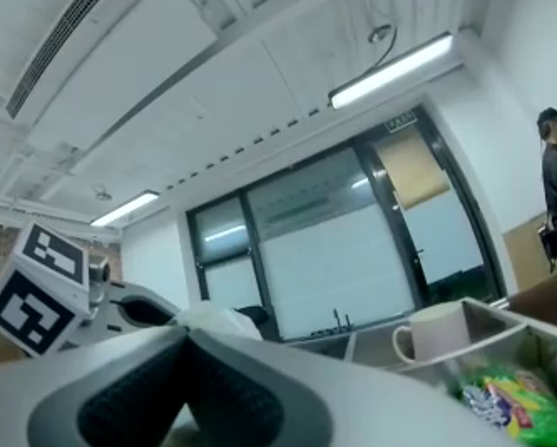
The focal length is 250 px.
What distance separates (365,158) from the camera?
10.134ft

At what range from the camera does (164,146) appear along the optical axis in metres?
2.391

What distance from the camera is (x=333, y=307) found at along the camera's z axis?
115.34 inches

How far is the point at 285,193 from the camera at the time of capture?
330.9 centimetres

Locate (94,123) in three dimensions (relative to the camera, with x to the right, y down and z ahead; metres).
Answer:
(-1.325, -0.755, 1.439)

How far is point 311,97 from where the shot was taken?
257.7 centimetres

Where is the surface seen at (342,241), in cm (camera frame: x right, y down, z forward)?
(73.2, 21.2, 303.5)

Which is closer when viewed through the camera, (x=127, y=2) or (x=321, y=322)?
(x=127, y=2)

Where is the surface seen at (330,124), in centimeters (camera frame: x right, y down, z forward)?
(62.5, -109.5, 284.7)

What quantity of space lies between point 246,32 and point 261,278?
2558 mm

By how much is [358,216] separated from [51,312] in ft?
10.198

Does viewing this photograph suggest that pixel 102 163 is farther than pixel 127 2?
Yes

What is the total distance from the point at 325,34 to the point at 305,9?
0.496 meters

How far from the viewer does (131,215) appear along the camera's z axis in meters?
3.308

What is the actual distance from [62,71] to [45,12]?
0.451m

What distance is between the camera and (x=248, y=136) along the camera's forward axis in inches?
110.91

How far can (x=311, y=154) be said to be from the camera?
325.1 cm

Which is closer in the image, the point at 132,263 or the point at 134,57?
the point at 134,57

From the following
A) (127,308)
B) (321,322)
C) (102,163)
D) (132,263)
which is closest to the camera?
(127,308)

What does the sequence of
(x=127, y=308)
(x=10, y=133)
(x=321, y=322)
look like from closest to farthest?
(x=127, y=308), (x=10, y=133), (x=321, y=322)

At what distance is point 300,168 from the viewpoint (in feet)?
10.870

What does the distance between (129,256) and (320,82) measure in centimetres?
348.2

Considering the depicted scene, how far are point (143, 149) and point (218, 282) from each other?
1.913m
